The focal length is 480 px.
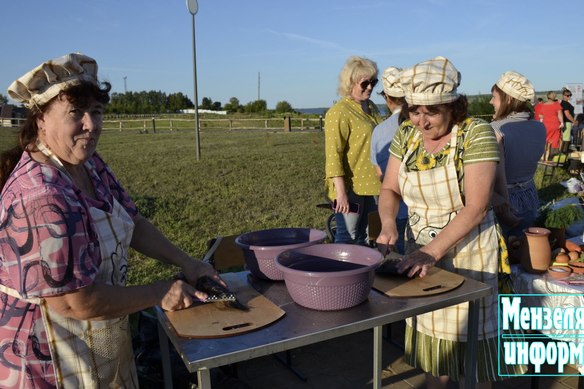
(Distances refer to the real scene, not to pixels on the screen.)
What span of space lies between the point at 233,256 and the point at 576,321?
6.51ft

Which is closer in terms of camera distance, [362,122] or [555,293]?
[555,293]

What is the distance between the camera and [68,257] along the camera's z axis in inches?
52.0

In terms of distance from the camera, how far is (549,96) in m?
11.1

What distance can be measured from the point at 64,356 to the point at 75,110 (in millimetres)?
755

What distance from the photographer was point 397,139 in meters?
2.41

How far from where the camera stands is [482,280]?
2218 millimetres

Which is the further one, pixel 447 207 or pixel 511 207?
pixel 511 207

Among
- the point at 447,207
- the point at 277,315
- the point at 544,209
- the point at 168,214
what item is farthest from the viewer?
the point at 168,214

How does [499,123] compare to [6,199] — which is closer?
[6,199]

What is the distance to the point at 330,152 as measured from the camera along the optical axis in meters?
3.62

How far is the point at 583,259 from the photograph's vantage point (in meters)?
2.84

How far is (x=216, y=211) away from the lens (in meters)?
7.90

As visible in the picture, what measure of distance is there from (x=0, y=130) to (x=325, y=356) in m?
35.4

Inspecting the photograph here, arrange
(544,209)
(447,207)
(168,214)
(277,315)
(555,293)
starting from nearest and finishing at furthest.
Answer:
(277,315), (447,207), (555,293), (544,209), (168,214)

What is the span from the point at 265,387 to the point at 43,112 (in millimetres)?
2229

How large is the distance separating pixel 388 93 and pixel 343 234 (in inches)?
48.4

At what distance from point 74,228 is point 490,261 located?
177 cm

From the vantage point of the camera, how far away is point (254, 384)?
3.10 meters

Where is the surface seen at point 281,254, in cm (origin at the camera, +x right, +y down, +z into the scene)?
(-4, 22, 177)

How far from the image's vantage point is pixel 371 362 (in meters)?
3.31

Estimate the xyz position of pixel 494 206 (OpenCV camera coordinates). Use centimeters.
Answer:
(122, 7, 289)

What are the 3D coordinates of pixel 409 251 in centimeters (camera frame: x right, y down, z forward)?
(59, 29, 241)
